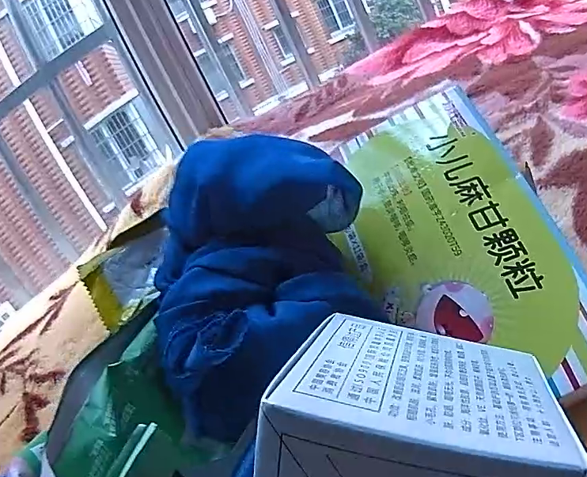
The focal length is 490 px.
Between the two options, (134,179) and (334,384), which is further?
(134,179)

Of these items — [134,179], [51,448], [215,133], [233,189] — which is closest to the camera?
[51,448]

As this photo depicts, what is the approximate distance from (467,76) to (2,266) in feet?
2.23

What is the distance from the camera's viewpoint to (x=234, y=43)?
0.66 m

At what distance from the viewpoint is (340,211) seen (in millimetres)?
154

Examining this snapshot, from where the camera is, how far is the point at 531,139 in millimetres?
300

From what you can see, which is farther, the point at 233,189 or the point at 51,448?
the point at 233,189

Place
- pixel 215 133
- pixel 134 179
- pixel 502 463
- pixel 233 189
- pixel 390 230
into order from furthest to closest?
pixel 134 179 → pixel 215 133 → pixel 390 230 → pixel 233 189 → pixel 502 463

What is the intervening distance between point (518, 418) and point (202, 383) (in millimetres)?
88

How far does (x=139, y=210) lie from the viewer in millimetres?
513

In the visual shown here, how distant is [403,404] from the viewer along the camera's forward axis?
8.2 centimetres

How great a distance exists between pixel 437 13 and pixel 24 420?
0.76m

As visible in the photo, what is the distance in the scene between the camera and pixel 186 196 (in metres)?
0.16

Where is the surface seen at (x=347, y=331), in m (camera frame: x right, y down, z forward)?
(0.013, 0.023, 0.117)

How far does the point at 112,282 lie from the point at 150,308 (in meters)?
0.06

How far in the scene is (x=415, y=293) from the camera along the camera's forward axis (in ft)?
0.54

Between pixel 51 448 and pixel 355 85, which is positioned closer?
pixel 51 448

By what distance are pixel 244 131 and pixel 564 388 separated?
0.46 meters

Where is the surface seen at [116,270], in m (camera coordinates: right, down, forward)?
(-0.093, 0.014, 0.242)

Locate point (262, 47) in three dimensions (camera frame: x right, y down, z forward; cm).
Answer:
(-5.6, -27.5, 66.7)

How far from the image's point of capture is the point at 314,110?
55.7cm

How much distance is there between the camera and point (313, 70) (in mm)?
698

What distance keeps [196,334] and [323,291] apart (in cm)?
4.0
